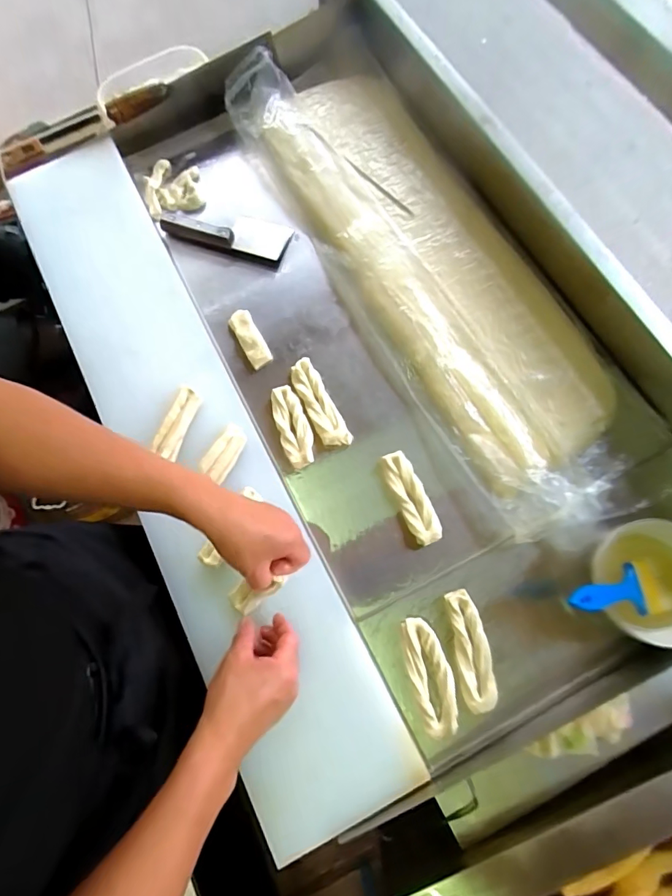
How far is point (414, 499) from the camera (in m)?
0.567
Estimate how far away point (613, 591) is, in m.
0.472
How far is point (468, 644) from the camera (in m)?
0.510
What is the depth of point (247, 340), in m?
0.645
